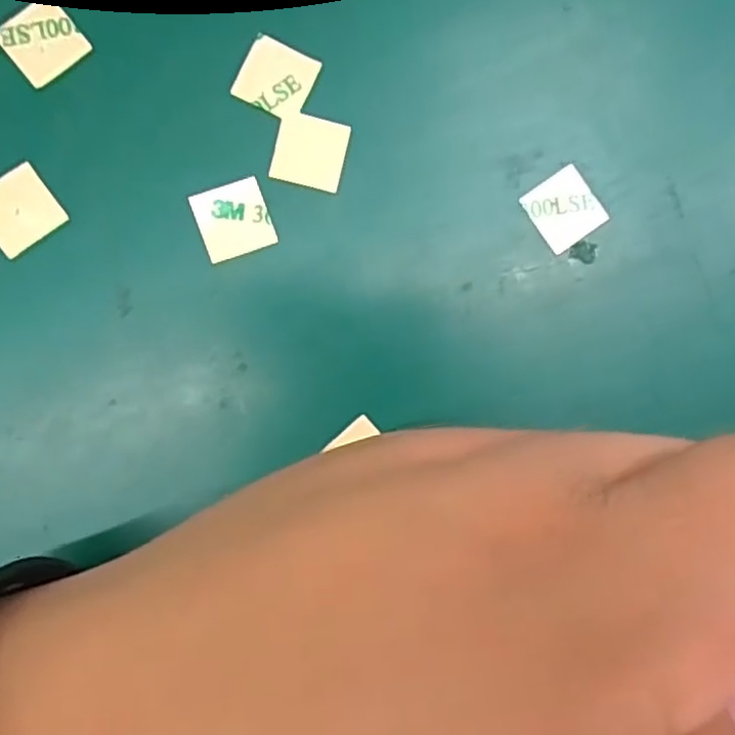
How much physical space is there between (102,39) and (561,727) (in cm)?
15.7

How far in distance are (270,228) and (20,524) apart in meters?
0.082

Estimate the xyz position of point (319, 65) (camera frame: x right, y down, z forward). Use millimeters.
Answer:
(-11, -67, 158)

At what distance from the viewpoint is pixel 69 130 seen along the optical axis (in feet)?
0.504

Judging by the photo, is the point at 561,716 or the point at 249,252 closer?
the point at 561,716

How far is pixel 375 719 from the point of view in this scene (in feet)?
0.237

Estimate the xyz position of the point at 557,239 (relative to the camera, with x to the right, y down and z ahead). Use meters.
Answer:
(0.043, -0.029, 0.161)

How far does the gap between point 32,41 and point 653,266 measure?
0.478 ft

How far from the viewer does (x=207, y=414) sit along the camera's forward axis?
152mm

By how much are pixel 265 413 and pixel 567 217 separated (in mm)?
81

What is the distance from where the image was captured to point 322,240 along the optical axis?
158 millimetres

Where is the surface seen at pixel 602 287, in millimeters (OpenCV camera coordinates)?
(53, -18, 162)

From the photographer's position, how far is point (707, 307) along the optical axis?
16.4 cm

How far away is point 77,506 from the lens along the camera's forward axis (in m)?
0.151

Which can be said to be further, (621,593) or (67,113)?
(67,113)

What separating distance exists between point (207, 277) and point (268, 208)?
20 millimetres

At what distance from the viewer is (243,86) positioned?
6.15 inches

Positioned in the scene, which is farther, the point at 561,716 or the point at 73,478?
the point at 73,478

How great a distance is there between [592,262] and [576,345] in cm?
1.9

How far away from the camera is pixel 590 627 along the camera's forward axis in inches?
2.96

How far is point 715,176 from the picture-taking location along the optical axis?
16.4 cm
